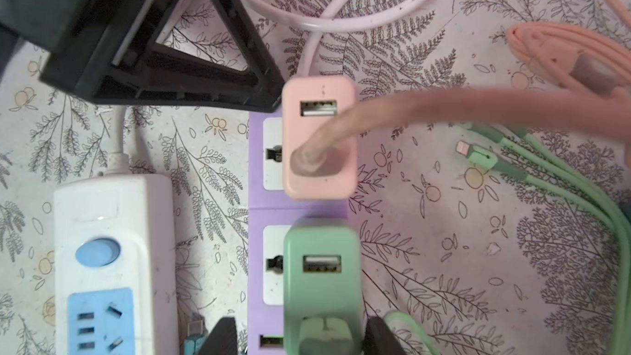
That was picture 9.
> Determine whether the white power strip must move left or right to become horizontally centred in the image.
right
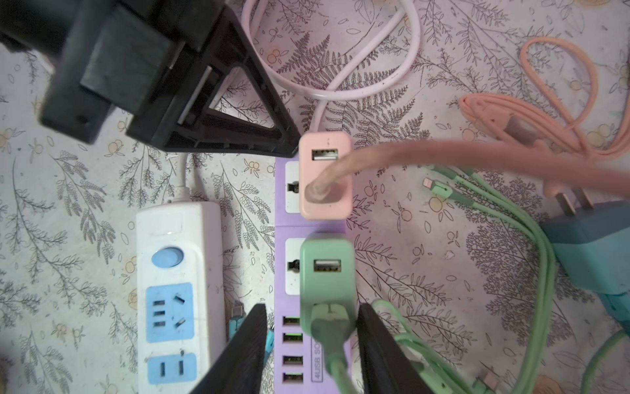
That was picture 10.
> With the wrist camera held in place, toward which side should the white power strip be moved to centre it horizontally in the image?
right
